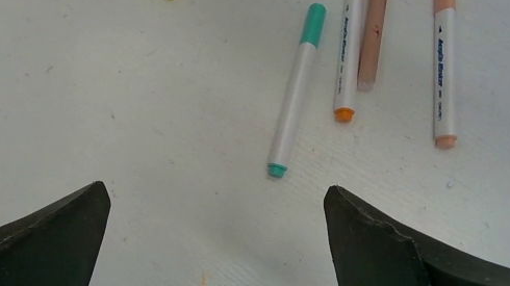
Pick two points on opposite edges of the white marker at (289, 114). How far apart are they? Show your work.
Physical span ≈ 12.3 cm
Edges: (274, 177), (318, 5)
Span in pixels = √((318 − 274)² + (177 − 5)²) = 178 px
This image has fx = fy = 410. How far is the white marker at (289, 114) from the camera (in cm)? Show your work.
Distance from the camera = focal length × physical span / span in pixels = 410 × 12.3 / 178 = 28.3 cm
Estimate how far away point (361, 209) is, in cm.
11.9
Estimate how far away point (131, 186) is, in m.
0.290
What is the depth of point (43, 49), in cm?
31.8
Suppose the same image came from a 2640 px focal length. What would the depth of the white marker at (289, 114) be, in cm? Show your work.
Distance from the camera = focal length × physical span / span in pixels = 2640 × 12.3 / 178 = 182.4 cm
